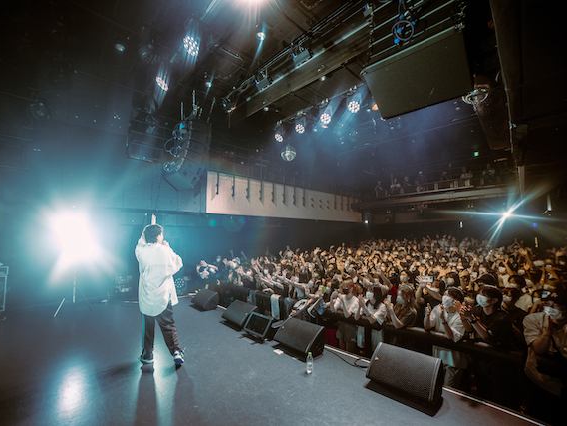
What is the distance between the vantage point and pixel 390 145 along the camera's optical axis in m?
11.1

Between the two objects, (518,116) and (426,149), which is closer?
(518,116)

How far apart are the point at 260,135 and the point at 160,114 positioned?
3546 millimetres

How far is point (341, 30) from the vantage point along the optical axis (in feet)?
11.7

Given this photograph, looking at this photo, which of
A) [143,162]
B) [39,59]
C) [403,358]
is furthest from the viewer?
[143,162]

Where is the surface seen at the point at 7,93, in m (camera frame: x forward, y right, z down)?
(5.10, -5.93, -2.57)

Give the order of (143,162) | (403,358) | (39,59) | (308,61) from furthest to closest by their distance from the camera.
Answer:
(143,162) → (39,59) → (308,61) → (403,358)

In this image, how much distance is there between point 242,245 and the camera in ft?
33.5

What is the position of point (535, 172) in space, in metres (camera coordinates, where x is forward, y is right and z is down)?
(5.00, 5.11, -0.83)

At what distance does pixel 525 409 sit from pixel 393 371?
47.5 inches

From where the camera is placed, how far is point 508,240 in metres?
11.5

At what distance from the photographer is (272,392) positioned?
235 cm

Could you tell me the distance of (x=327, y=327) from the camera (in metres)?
3.92

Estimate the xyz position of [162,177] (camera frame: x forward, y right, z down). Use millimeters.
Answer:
(6898, -3472, -1030)

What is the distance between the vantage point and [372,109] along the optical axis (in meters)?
6.07

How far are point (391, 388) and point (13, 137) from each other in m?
8.29

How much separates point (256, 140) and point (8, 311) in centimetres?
838

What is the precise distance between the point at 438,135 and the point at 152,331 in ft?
36.7

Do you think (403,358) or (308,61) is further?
(308,61)

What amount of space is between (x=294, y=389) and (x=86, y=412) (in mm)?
1861

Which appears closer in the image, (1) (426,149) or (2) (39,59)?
(2) (39,59)

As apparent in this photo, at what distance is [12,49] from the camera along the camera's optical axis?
15.3ft

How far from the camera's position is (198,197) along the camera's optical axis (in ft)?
24.6
